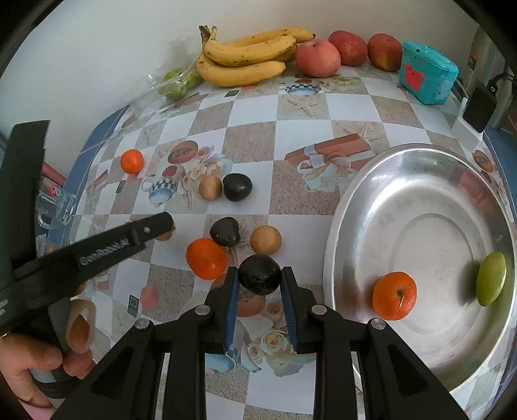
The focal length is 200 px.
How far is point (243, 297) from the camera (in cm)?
16.5
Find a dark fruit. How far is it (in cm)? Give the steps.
Position in the image: (259, 271)
Opposite edges: (242, 262), (278, 286)
Apparent size = sqrt((278 - 242)^2 + (286 - 262)^2) = 43 px
True size: about 2.6 cm
Distance = focal length * true size / apparent size = 200 * 2.6 / 43 = 12.1 cm
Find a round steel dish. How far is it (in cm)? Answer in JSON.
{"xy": [417, 212], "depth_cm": 14.5}
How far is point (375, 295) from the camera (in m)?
0.121
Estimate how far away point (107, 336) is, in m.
0.187
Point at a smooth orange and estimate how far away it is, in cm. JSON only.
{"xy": [394, 299], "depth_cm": 10.6}
